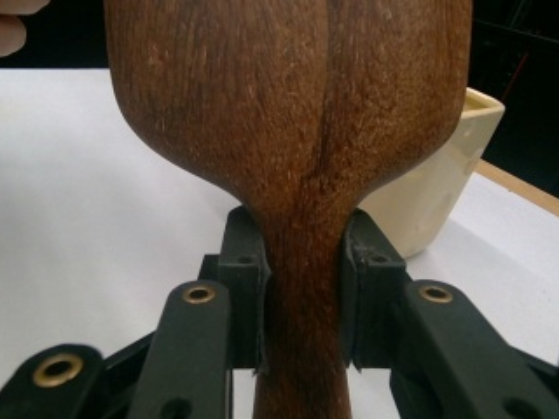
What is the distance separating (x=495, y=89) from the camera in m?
1.719

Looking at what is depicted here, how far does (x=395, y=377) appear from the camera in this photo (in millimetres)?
74

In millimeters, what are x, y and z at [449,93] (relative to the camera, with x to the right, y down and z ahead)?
(37, -25, 84)

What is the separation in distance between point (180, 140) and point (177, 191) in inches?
8.27

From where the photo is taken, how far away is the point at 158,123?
0.080m

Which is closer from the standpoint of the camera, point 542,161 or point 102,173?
point 102,173

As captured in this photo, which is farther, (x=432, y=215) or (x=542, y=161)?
(x=542, y=161)

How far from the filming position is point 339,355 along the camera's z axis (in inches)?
3.34

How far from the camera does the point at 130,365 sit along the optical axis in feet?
0.206

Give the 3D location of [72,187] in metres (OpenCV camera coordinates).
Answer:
(-0.147, -0.016, 0.262)

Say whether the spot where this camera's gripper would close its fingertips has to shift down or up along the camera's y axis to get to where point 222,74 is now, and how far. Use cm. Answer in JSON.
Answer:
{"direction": "up", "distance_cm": 3.4}

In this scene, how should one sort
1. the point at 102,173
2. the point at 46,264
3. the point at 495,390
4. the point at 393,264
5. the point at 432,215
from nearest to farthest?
the point at 495,390, the point at 393,264, the point at 46,264, the point at 432,215, the point at 102,173

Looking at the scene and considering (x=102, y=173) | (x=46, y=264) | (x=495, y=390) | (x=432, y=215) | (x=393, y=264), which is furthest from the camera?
(x=102, y=173)

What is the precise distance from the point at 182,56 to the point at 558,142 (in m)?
1.709

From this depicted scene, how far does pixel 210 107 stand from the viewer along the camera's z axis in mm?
79

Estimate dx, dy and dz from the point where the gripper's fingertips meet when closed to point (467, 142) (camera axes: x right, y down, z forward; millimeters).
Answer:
(98, -43, 99)

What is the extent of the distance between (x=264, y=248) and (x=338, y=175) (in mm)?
23

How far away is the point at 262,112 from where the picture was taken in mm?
79

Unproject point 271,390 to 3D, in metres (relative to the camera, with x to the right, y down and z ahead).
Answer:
(-0.002, 0.040, 0.085)

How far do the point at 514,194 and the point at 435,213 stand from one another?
199 millimetres

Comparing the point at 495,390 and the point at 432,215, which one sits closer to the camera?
the point at 495,390

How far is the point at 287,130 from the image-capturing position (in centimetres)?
8.0

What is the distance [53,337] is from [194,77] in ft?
0.506

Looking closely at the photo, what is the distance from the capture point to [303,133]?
8.0cm

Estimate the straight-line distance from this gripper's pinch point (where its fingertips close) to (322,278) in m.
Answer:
0.031

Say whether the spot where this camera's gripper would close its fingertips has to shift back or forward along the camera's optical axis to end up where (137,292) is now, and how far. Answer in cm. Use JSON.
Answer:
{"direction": "forward", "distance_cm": 8.8}

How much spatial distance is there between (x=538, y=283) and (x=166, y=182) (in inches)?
11.10
